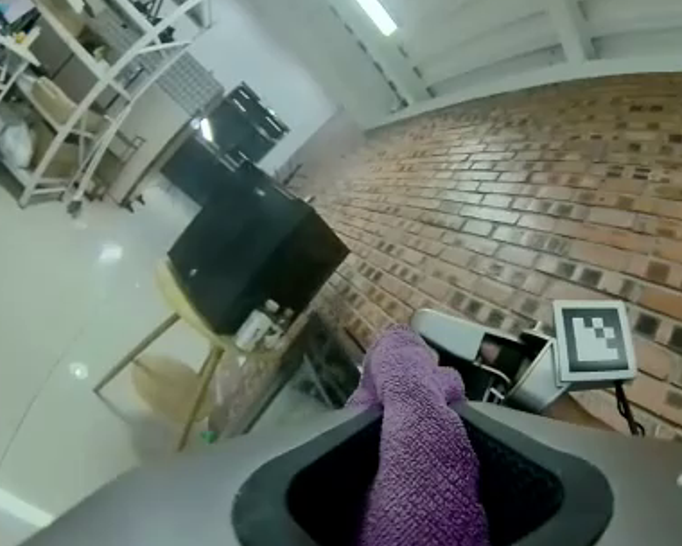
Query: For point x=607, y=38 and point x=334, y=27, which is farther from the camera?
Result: point x=334, y=27
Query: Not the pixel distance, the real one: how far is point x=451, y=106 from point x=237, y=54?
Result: 3.01 m
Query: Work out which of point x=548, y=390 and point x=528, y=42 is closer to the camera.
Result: point x=548, y=390
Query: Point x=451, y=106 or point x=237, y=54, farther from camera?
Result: point x=237, y=54
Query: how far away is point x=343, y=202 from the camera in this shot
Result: 1.82 m
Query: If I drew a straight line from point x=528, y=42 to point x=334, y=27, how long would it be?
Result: 1.93 m
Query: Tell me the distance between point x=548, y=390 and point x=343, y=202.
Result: 1.77 m
